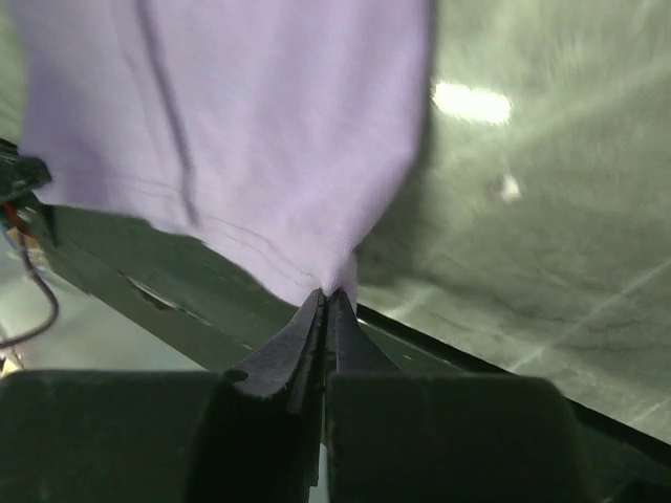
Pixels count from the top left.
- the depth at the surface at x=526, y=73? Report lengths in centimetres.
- 11.0 centimetres
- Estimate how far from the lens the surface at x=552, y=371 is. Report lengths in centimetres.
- 14.9 centimetres
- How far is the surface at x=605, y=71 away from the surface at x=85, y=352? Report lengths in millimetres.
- 513 millimetres
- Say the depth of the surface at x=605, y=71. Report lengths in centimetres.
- 10.1 centimetres
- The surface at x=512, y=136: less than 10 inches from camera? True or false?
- true
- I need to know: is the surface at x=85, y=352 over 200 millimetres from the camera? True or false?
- true
